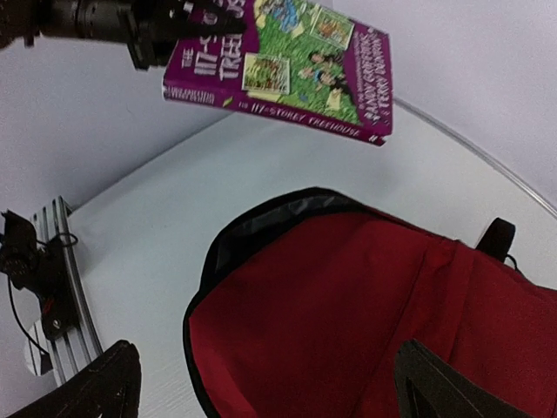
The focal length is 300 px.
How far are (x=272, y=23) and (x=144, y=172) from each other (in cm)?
41.4

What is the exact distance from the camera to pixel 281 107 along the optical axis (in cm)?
22.6

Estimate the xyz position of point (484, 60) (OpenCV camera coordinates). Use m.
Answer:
(0.375, -0.264, 0.394)

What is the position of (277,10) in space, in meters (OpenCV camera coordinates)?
(0.005, -0.186, 0.239)

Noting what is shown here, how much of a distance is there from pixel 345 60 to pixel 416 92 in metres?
0.434

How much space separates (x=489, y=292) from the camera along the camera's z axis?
0.207 metres

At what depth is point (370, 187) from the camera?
45.7 centimetres

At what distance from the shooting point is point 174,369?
0.328 m

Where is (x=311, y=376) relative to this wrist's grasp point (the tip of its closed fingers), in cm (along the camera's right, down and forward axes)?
(2.9, 8.3, 12.1)

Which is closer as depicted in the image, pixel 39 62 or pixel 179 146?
pixel 39 62

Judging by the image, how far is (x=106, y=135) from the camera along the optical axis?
0.507m

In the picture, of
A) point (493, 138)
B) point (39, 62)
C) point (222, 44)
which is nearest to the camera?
point (222, 44)

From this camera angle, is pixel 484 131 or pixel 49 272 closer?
pixel 49 272

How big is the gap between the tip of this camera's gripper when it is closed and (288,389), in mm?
144

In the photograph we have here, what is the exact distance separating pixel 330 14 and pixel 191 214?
35.1 cm

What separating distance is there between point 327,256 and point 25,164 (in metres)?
0.550

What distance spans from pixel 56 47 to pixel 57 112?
0.117m

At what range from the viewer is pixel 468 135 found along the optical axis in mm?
514

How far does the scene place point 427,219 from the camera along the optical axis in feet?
1.340

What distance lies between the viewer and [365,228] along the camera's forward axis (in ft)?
1.016

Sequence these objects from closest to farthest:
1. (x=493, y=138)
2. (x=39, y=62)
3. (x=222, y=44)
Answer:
(x=222, y=44)
(x=39, y=62)
(x=493, y=138)

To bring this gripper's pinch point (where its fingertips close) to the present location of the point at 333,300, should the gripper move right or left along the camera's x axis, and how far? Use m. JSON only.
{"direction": "right", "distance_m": 0.053}

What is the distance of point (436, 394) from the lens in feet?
0.204

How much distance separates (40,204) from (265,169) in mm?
469

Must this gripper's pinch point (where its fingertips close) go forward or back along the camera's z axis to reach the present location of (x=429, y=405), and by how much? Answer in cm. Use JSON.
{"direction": "back", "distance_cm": 2.9}

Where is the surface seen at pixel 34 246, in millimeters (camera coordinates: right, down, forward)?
(-350, 53, 344)

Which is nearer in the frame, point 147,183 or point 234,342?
point 234,342
